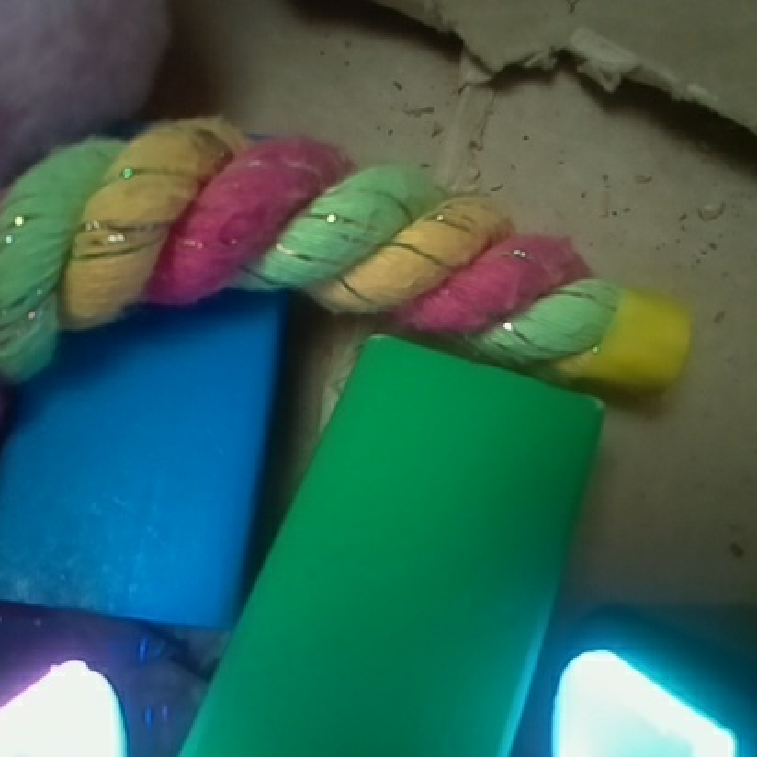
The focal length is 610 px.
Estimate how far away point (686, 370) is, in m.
0.096
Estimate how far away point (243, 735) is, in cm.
6.5
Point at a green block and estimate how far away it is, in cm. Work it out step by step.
Position in the image: (351, 739)
Edge pixels: (250, 599), (528, 683)
Size in the image = √((528 - 250)² + (683 - 599)²) = 290 px
Real size ≈ 3.3 cm
Distance = focal length · real size / size in the image = 610 · 3.3 / 290 = 6.9 cm
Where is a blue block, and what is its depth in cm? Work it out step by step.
Position in the image: (131, 467)
Edge pixels: (12, 428), (262, 468)
Size in the image = √((262 - 12)² + (468 - 428)²) = 253 px
Real size ≈ 3.2 cm
Distance = focal length · real size / size in the image = 610 · 3.2 / 253 = 7.7 cm
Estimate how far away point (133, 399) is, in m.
0.077
